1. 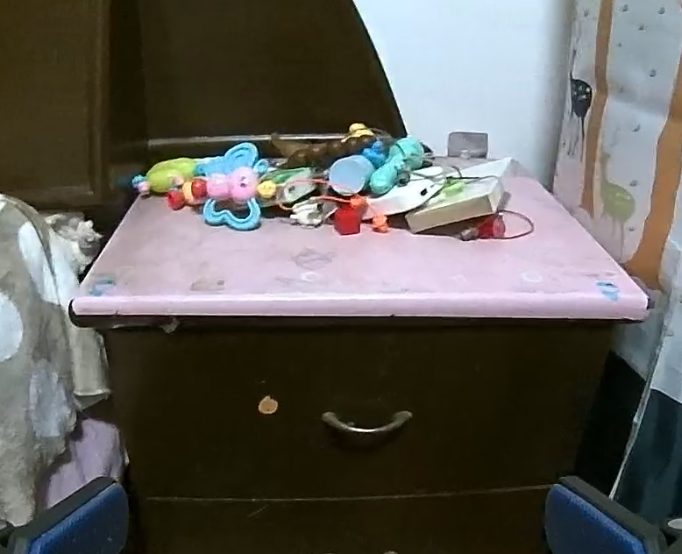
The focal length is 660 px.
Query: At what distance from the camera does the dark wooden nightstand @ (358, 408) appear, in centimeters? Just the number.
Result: 56.0
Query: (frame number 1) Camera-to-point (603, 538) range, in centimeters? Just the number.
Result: 10.6
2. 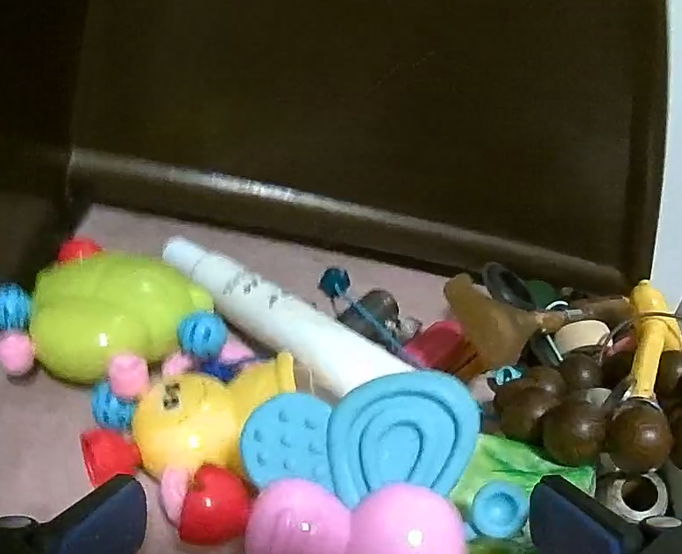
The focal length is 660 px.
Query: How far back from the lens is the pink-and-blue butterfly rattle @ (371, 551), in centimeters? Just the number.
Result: 13.4
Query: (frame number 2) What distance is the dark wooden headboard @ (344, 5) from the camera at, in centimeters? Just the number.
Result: 28.3
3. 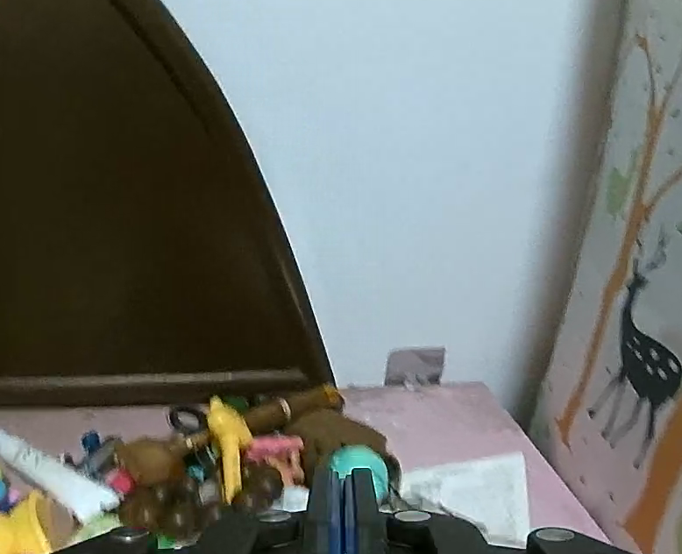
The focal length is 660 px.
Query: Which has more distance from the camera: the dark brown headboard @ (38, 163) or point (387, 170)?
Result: point (387, 170)
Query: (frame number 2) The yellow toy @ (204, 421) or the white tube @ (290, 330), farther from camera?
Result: white tube
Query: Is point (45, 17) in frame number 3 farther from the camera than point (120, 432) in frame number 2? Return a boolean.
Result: True
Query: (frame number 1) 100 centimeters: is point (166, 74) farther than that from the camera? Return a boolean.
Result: False
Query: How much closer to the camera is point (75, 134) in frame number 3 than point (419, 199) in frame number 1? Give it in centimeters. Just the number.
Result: 20.6
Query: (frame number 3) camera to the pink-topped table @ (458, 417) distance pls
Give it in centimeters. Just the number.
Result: 54.6
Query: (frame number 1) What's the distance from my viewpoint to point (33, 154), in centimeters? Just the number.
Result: 63.6
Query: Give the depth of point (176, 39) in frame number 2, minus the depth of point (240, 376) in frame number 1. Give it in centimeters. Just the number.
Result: -25.1
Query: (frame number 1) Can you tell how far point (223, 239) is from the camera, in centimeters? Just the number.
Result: 59.7
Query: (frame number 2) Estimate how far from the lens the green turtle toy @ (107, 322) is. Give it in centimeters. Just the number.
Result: 20.5
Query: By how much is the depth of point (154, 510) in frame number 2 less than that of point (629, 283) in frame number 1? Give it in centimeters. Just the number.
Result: 36.2
